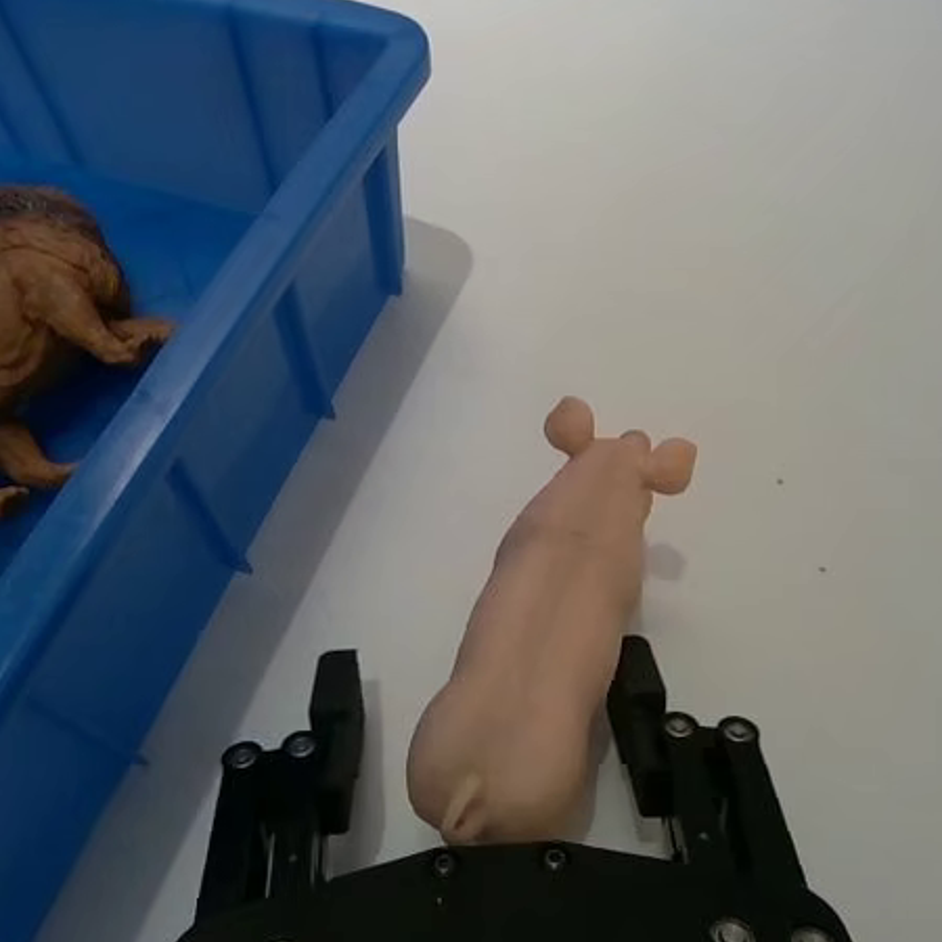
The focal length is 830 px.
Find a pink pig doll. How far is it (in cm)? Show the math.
Position in the image: (539, 612)
Endpoints: (474, 607), (618, 652)
Span in pixels = √((618 − 474)² + (652 − 607)²) = 151 px
Physical span ≈ 2.6 cm
Depth = focal length × physical span / span in pixels = 830 × 2.6 / 151 = 14.3 cm
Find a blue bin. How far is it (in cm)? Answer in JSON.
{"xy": [321, 19], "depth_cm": 19.8}
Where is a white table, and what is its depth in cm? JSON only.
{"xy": [884, 275], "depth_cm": 25.1}
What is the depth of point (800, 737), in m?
0.18
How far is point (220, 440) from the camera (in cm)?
17.0
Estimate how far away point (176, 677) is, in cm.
18.6
